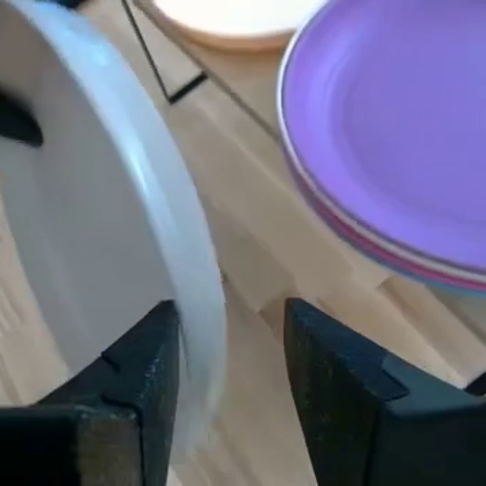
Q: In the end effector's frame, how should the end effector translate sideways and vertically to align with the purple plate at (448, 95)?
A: 4.7 in to the right; 1.9 in up
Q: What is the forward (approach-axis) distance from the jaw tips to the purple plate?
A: 5.5 in
